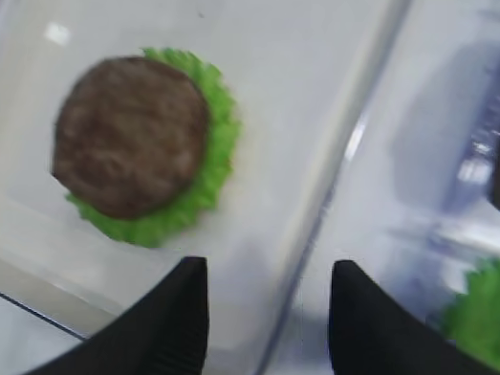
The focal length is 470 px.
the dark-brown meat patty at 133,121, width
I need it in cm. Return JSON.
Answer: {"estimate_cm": 8.6}
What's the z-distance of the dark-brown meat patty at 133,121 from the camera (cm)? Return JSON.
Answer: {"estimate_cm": 24.7}
